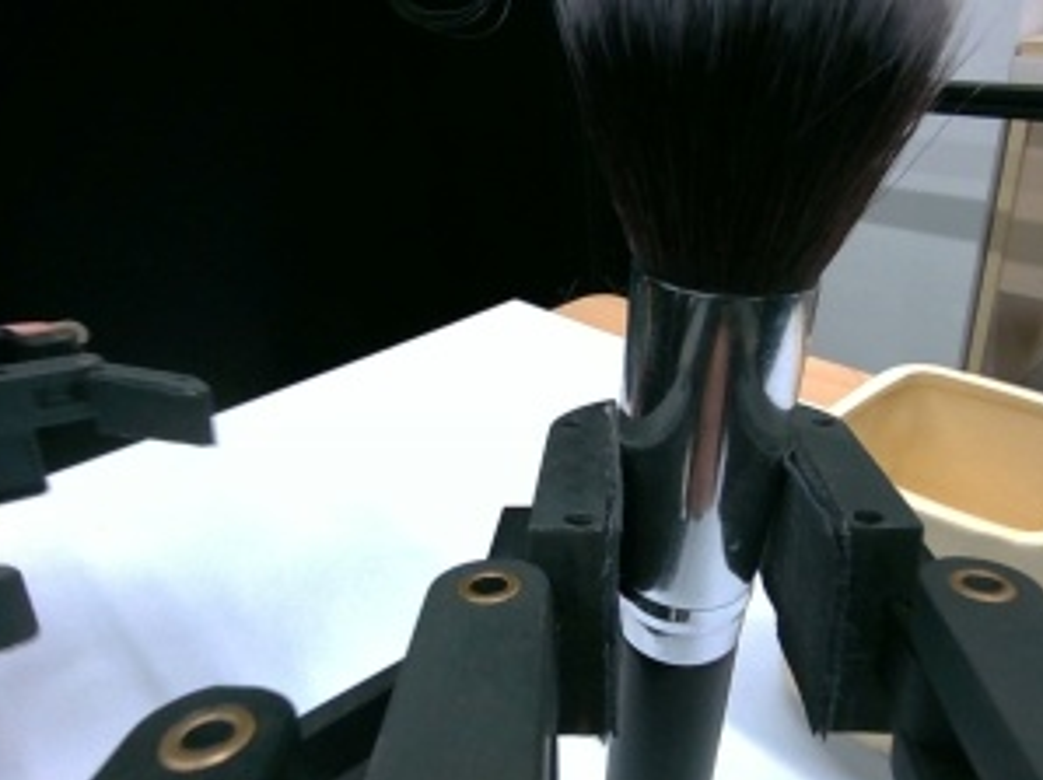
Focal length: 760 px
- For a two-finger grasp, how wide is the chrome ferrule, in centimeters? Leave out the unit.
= 1.8
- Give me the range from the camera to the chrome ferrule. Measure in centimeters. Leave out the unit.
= 7.9
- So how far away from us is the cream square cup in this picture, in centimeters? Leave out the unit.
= 25.9
